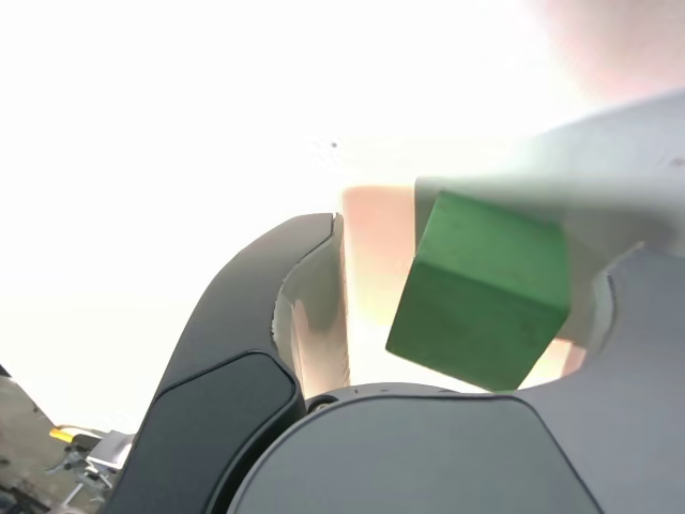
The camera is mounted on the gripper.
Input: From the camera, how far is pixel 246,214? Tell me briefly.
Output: Pixel 246,214 sits about 0.17 m away.
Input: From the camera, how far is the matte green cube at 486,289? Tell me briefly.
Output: The matte green cube at 486,289 sits about 0.10 m away.
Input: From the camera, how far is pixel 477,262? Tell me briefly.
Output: Pixel 477,262 sits about 0.11 m away.
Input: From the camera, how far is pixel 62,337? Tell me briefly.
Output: Pixel 62,337 sits about 0.30 m away.
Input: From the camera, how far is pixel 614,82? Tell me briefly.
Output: Pixel 614,82 sits about 0.10 m away.
